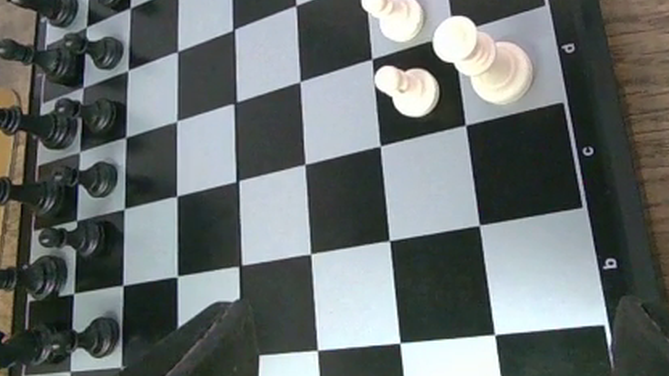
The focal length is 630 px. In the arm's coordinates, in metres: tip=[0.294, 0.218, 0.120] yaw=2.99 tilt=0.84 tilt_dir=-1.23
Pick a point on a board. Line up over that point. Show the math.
Board: at (443, 278)
Where the gripper would land: (586, 320)
Offset right in the image ≈ -0.043 m
Offset up in the image ≈ 0.012 m
Image right, in the arm's axes = (cos(yaw), sin(yaw)) = (cos(2.99), sin(2.99)) = (-0.989, 0.151)
Image up, in the arm's axes = (-sin(yaw), cos(yaw)) = (-0.151, -0.989)
Move = offset right * image right + offset up * image up = -0.043 * (-0.989, 0.151) + 0.012 * (-0.151, -0.989) = (0.041, -0.018) m
New position = tip + move = (0.294, 0.218) + (0.041, -0.018) = (0.335, 0.200) m
Length of the move = sqrt(0.041^2 + (-0.018)^2) = 0.045 m
Lined up already (within 0.02 m)? 0.045 >= 0.02, so no
